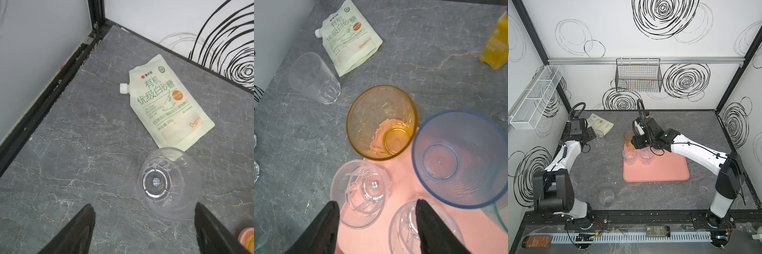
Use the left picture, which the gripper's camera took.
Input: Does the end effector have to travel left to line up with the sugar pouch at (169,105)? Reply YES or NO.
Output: NO
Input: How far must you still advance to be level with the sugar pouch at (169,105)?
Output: 0.237 m in the pointing direction.
